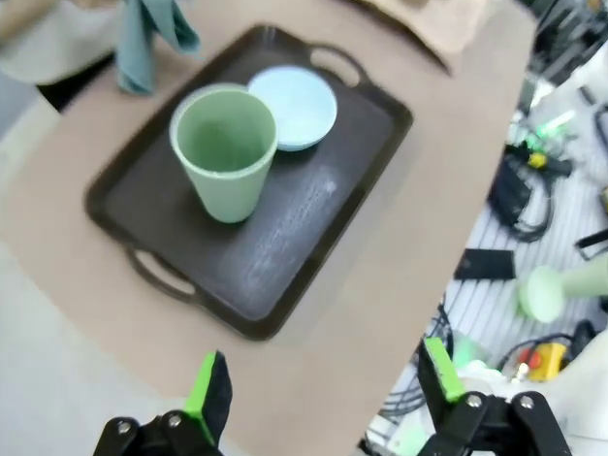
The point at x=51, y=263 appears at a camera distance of 357mm.
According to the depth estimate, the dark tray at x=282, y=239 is 416mm from the camera.
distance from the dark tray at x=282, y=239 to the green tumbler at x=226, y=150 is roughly 123mm
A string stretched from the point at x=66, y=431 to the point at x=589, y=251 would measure 1473mm.
